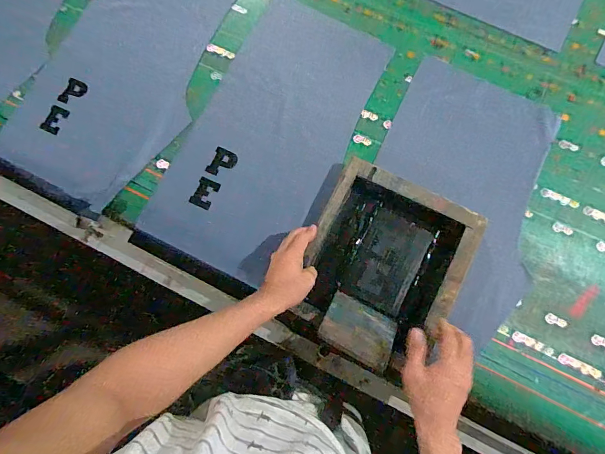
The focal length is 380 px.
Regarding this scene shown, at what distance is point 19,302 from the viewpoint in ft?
1.45

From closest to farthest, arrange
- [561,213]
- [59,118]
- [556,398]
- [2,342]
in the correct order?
[2,342] < [556,398] < [561,213] < [59,118]

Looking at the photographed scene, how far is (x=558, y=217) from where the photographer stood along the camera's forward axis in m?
0.66

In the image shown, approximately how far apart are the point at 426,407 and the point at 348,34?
66.8cm

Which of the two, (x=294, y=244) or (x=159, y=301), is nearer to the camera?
(x=294, y=244)

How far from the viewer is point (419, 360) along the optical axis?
492 millimetres

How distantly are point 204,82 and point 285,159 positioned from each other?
224 millimetres

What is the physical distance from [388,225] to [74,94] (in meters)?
0.65

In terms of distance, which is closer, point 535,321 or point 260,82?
point 535,321

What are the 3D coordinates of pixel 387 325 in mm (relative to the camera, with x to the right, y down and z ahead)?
(135, 156, 597)

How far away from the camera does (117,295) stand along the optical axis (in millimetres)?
576

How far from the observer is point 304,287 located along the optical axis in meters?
0.56

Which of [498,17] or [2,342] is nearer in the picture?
[2,342]

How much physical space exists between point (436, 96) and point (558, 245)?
340 millimetres

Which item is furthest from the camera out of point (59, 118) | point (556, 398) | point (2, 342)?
point (59, 118)

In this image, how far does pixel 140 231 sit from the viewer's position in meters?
0.69

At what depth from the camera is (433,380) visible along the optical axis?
483mm

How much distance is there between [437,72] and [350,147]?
22.7 centimetres

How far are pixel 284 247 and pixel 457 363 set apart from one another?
286 millimetres

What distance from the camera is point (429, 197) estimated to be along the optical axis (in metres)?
0.62

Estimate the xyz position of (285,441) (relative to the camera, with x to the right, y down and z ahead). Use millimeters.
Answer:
(-20, 252, 442)

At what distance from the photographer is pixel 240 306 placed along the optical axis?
51.7 cm

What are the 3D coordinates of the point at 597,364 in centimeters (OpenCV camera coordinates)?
(47.0, 21.9, 60.0)
